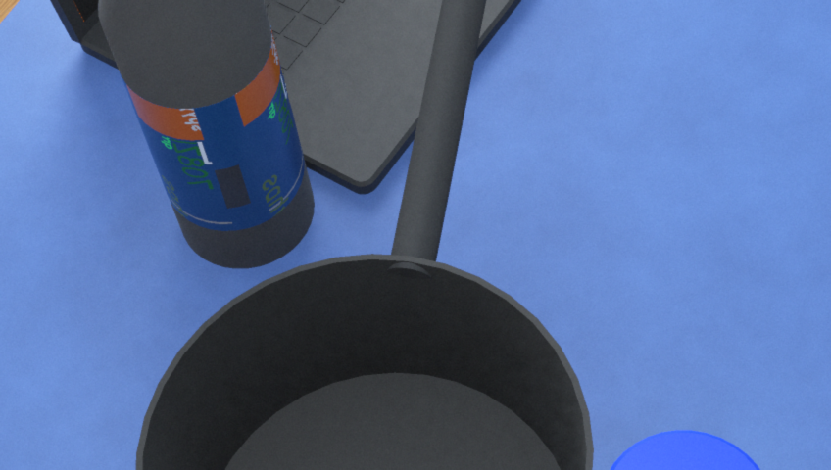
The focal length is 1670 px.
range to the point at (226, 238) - 0.886 m
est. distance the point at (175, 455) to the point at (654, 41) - 0.381 m
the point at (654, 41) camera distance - 0.970 m
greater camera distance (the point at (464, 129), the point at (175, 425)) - The point at (464, 129)
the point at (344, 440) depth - 0.850 m
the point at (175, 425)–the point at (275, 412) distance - 0.096 m
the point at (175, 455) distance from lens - 0.780 m
